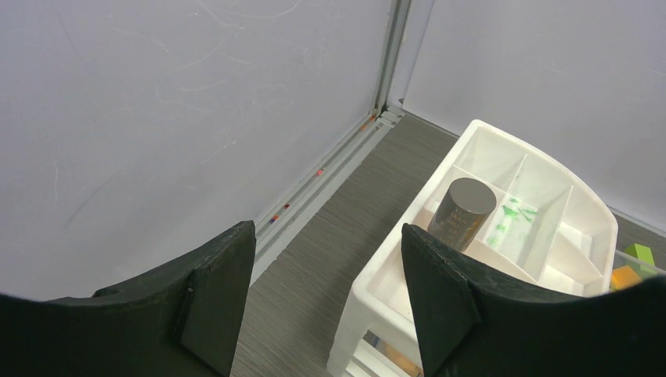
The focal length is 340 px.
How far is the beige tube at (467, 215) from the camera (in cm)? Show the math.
Real span ≈ 2.8 cm
Edges: (442, 201), (483, 224)
Span in pixels = √((483 - 442)² + (224 - 201)²) = 47 px
Distance from the camera = focal length · real span / span in pixels = 340 · 2.8 / 47 = 20.3 cm
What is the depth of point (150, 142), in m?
0.328
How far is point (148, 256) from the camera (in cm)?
40.6
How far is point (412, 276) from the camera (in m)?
0.127
